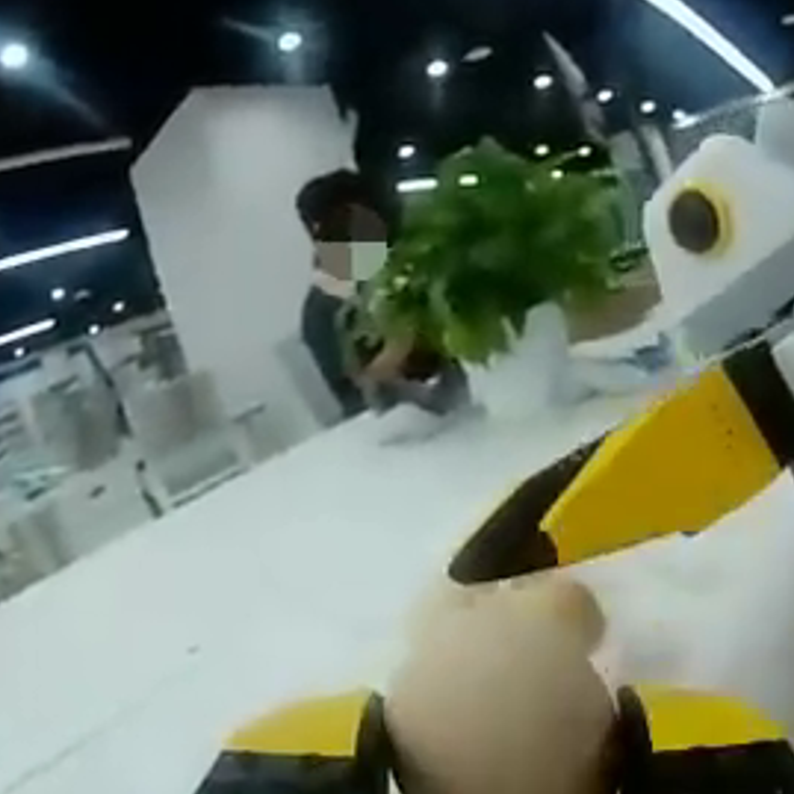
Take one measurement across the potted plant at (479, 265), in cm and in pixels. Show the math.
True size ≈ 23.2 cm
Opposite edges: (401, 229), (573, 308)
Size in pixels = √((573 − 401)² + (308 − 229)²) = 189 px
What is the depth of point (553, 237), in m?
0.705
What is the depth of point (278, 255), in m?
3.259
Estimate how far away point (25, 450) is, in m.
3.930
